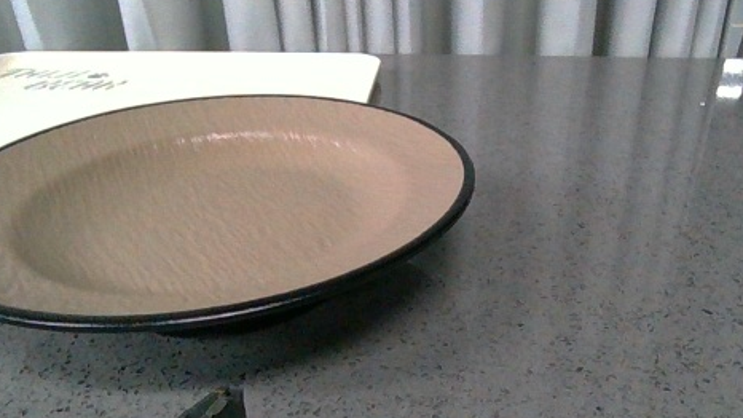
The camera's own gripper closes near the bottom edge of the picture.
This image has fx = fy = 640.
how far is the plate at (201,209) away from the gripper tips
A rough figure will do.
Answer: 25 cm
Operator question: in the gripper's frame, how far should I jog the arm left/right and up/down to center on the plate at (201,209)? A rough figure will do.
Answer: 12 cm left, 6 cm down
